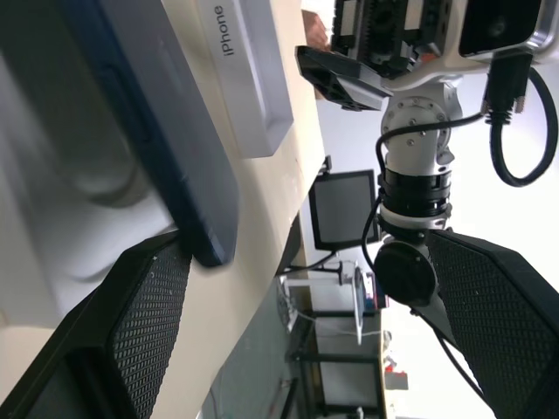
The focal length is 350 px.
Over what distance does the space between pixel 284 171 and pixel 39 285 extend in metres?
0.298

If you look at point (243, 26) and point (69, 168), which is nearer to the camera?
point (69, 168)

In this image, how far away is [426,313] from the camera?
322 millimetres

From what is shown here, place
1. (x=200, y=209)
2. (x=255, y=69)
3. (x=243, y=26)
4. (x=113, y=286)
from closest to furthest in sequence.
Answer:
(x=113, y=286) < (x=200, y=209) < (x=243, y=26) < (x=255, y=69)

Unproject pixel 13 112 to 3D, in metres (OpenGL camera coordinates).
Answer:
(-0.072, 0.027, -0.091)

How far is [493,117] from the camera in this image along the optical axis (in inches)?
6.62

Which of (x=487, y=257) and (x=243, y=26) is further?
(x=243, y=26)

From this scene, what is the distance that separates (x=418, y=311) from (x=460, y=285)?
275mm

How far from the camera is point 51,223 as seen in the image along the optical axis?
0.324ft

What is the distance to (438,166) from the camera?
280 millimetres

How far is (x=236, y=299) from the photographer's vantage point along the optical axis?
248 mm

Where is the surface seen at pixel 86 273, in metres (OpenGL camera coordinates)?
(-0.062, -0.020, -0.109)

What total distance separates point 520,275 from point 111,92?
90 millimetres

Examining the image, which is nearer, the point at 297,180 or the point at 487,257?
the point at 487,257

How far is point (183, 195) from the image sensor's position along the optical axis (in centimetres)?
8.3

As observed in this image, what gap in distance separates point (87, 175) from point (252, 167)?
19.8cm

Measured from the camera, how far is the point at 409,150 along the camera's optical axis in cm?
28.3

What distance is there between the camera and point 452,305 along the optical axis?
0.285 ft

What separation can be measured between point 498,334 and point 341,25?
0.578ft

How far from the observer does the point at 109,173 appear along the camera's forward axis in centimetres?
12.2

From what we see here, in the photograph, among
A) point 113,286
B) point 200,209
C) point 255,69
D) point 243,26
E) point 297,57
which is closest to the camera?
point 113,286

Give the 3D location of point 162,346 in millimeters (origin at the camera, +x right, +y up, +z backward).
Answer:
(-26, -30, -75)
